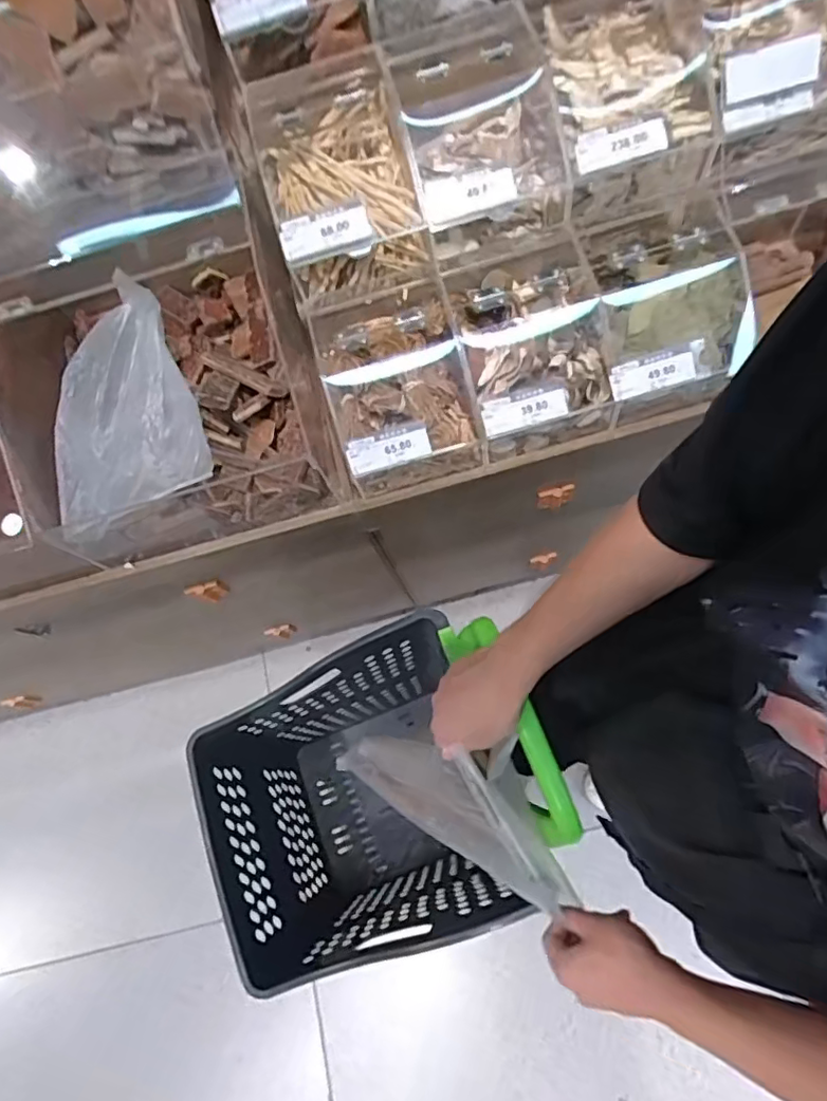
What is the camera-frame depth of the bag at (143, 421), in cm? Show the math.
Edges: (114, 272), (175, 493)
True size parallel to the image plane ≈ 27.4 cm
Size in pixels = √((175 - 114)² + (493 - 272)²) = 229 px
Focal length ≈ 600 px
Distance = focal length × true size / size in pixels = 600 × 27.4 / 229 = 71.8 cm
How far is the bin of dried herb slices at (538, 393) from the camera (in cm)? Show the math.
Edges: (476, 395), (607, 367)
True size parallel to the image plane ≈ 16.5 cm
Size in pixels = √((607 - 476)² + (395 - 367)²) = 134 px
Distance = focal length × true size / size in pixels = 600 × 16.5 / 134 = 73.9 cm
